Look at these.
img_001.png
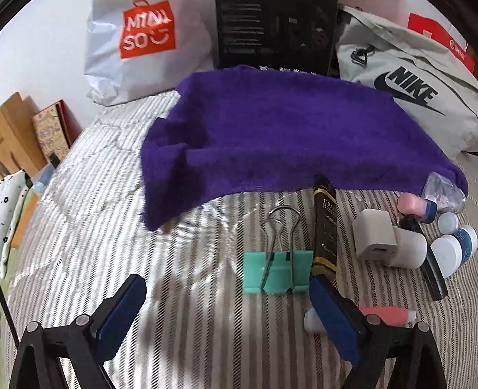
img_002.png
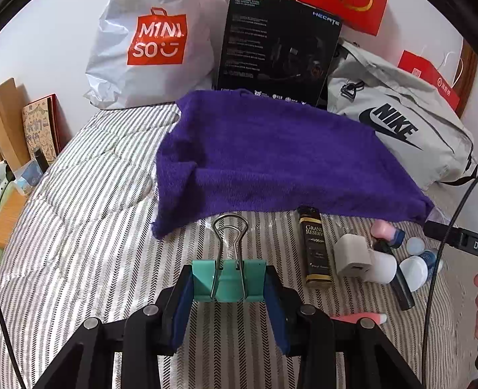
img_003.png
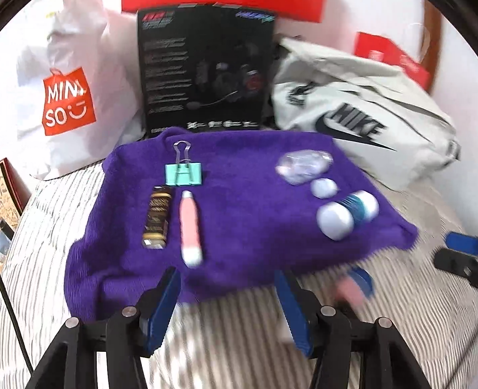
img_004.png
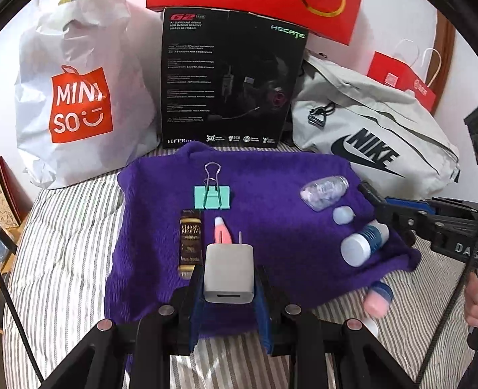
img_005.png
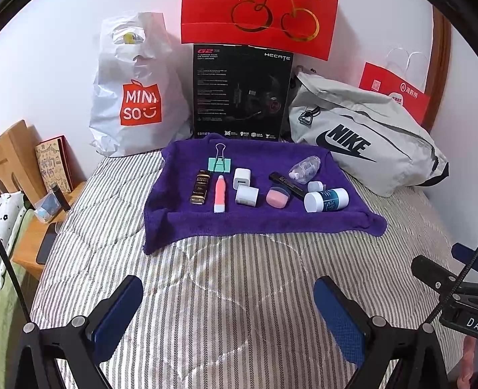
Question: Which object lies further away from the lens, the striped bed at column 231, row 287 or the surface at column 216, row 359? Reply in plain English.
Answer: The striped bed at column 231, row 287 is the more distant one.

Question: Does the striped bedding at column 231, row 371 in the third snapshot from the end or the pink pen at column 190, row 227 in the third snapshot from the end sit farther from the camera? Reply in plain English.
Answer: It would be the pink pen.

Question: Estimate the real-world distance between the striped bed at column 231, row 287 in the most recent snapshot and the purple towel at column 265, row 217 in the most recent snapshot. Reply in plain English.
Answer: 9.9 cm or so.

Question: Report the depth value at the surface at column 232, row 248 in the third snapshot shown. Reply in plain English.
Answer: 18.7 cm, roughly.

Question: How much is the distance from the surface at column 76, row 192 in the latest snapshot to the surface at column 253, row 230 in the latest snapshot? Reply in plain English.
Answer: Estimated: 67.8 cm.

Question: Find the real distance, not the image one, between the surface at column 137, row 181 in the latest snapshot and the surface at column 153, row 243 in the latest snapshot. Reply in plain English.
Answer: Somewhere around 17.3 cm.

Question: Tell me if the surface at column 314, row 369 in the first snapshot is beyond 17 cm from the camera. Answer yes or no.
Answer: no

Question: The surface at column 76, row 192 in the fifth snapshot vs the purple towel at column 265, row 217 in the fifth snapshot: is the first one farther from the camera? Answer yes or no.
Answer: yes

